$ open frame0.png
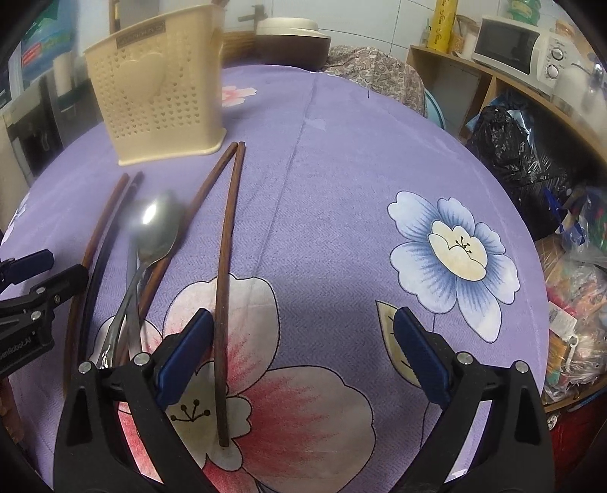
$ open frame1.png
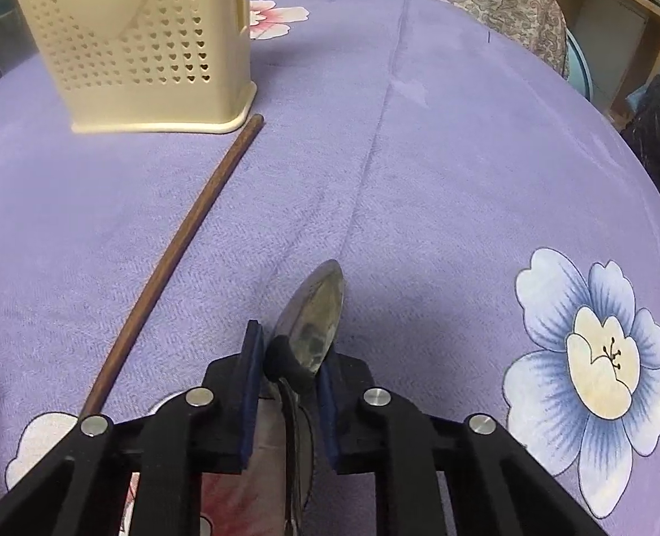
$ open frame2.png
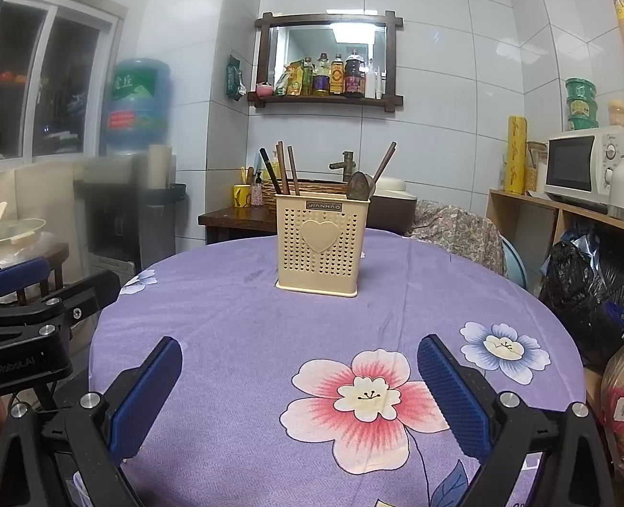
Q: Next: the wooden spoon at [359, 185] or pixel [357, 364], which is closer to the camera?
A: pixel [357, 364]
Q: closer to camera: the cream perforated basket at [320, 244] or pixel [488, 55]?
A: cream perforated basket at [320, 244]
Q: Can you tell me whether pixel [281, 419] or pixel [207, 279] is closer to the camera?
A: pixel [281, 419]
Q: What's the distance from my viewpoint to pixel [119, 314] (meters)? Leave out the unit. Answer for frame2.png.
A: 0.346
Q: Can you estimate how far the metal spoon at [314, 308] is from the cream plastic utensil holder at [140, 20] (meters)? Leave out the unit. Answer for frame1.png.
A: 0.163
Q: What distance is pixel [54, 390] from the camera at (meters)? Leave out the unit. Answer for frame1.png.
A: 0.103
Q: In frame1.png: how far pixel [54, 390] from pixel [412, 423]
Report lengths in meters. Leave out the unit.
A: 0.135
